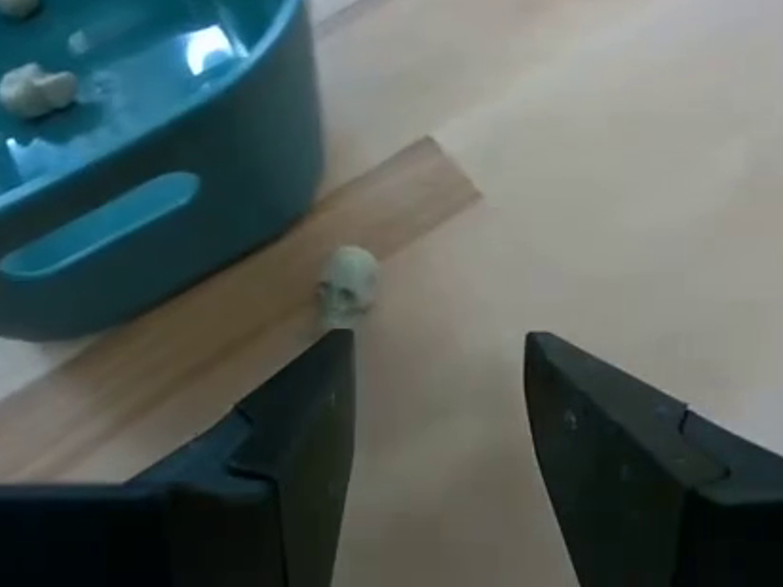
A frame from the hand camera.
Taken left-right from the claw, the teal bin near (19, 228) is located 2.5 in to the left.
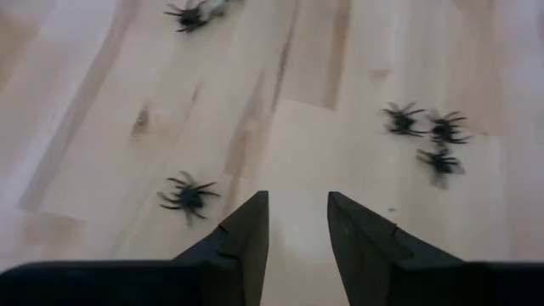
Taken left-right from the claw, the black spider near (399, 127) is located 3.2 in to the right.
